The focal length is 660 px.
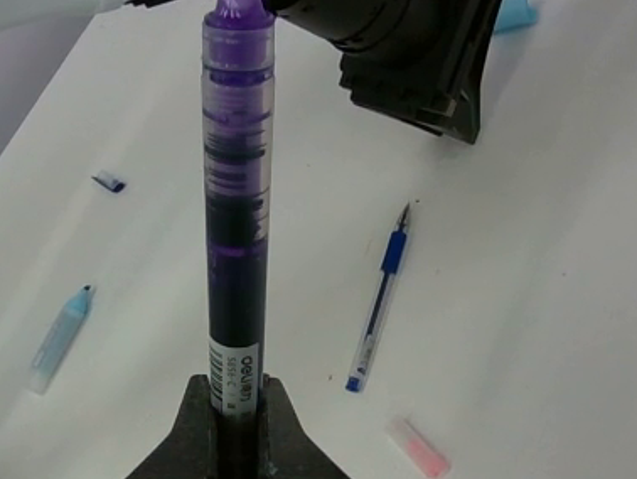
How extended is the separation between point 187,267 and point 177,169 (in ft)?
0.370

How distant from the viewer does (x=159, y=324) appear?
512mm

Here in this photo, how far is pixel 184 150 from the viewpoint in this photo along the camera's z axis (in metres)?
0.611

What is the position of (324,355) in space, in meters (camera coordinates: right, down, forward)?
(0.003, 0.077, 0.434)

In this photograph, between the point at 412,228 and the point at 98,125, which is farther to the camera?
the point at 98,125

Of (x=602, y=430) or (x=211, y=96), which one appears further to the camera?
(x=602, y=430)

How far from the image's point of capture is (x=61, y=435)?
49.5 centimetres

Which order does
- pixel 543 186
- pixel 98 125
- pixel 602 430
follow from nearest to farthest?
pixel 602 430 < pixel 543 186 < pixel 98 125

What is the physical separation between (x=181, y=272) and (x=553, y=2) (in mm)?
344

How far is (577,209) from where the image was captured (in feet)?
1.363

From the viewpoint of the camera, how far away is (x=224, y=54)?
0.275 feet

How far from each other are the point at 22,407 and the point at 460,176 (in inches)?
15.70

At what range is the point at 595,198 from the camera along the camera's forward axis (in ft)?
1.360

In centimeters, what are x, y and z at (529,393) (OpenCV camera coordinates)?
(11.5, 8.5, 36.8)

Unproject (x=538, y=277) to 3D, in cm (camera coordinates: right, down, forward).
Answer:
(12.8, 2.3, 40.2)

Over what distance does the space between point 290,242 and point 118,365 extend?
16.9cm

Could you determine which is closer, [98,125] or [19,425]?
[19,425]

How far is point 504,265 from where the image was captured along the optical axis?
0.416 metres

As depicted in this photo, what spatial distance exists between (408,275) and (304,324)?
78 mm

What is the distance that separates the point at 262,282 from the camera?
104 millimetres

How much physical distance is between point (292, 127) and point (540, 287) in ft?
0.836

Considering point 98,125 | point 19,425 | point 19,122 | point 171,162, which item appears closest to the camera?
point 19,425

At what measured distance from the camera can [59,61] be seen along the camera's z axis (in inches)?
34.22
